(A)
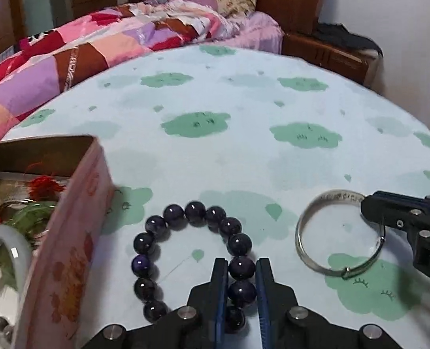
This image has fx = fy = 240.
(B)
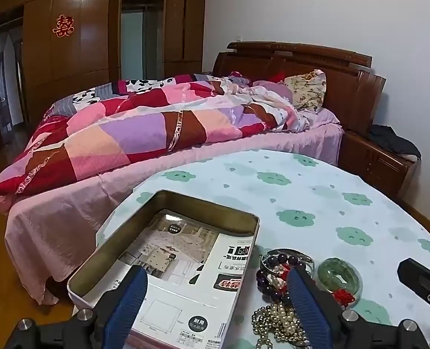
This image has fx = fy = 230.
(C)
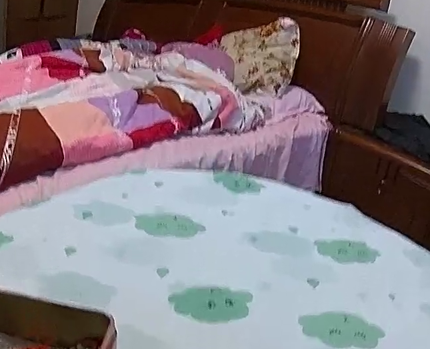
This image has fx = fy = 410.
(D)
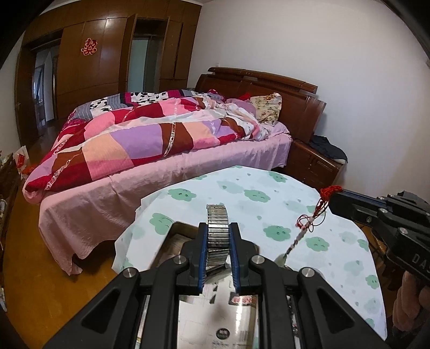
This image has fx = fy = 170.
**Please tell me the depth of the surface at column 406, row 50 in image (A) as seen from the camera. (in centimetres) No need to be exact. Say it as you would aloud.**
one hundred centimetres

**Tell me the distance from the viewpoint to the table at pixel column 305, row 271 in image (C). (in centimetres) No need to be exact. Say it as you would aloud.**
thirty-six centimetres

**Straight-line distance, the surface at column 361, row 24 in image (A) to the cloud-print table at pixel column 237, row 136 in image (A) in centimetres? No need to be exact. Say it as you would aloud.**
one hundred fifty-seven centimetres

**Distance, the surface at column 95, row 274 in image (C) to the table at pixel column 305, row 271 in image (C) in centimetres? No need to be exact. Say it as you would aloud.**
eighteen centimetres

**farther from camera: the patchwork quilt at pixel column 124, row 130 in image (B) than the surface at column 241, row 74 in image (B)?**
no

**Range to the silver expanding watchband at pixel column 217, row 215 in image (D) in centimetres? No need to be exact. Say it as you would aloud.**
twelve centimetres

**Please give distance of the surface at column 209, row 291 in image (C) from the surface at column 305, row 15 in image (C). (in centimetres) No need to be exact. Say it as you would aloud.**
one hundred sixty-three centimetres

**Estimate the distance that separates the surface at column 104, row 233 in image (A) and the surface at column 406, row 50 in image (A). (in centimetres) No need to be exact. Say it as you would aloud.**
one hundred seventy centimetres

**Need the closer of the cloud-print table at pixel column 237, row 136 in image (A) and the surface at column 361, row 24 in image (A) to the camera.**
the cloud-print table at pixel column 237, row 136 in image (A)

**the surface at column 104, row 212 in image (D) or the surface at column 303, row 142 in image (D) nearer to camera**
the surface at column 104, row 212 in image (D)

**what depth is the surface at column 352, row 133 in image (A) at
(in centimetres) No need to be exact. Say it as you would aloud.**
twenty-two centimetres

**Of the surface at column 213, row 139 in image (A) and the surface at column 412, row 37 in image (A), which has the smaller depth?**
the surface at column 213, row 139 in image (A)

